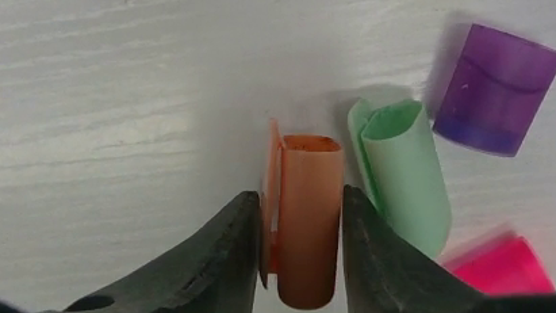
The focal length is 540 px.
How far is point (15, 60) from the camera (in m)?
0.135
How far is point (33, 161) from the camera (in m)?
0.146
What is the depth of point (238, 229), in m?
0.114
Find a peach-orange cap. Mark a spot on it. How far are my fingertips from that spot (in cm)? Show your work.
Where the fingertips would meet: at (300, 203), depth ≈ 14.9 cm
Peach-orange cap: at (309, 212), depth ≈ 12.4 cm
Forward = object depth − fingertip depth = 12.4 − 14.9 = -2.5 cm
Right of the fingertips ≈ 0.3 cm
Down from the fingertips ≈ -0.1 cm
Total distance = √(forward² + right² + down²) = √((-2.5)² + 0.3² + (-0.1)²) = 2.5 cm
